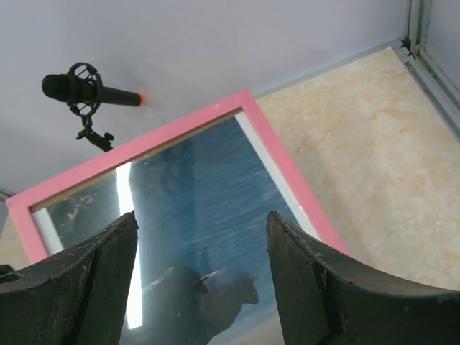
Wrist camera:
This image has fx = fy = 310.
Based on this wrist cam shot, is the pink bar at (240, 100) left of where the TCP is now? no
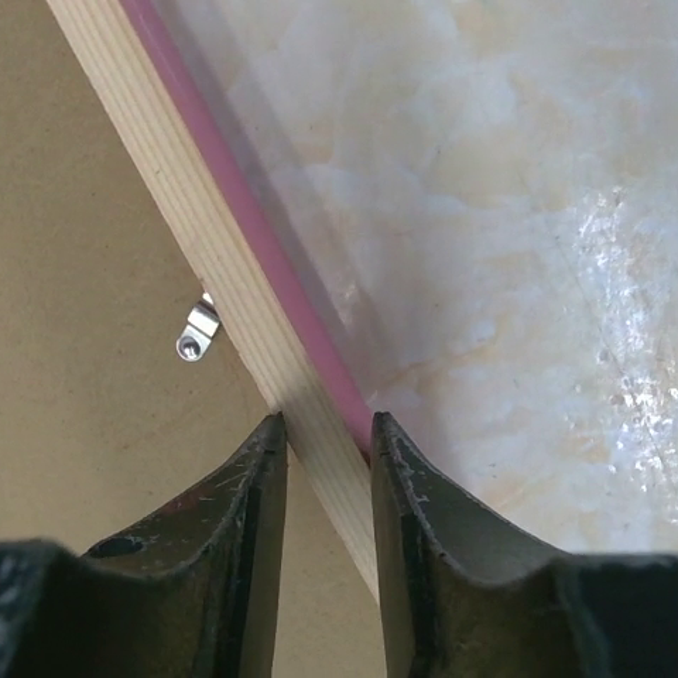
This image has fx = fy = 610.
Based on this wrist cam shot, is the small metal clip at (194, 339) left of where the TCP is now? yes
